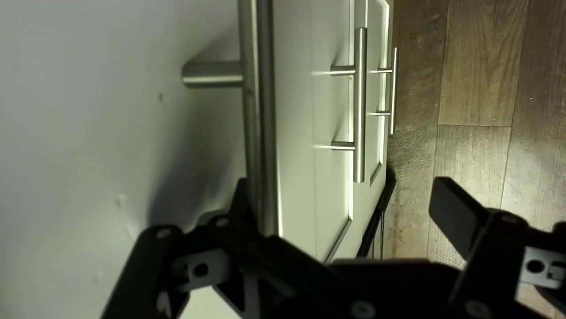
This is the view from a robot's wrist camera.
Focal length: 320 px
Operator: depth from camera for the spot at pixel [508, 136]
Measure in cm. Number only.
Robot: 76.0
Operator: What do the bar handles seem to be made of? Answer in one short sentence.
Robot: They seem to be made of brushed metal.
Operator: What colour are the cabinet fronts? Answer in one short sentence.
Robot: The cabinet fronts are white.
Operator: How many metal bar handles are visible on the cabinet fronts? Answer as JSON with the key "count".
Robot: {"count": 3}
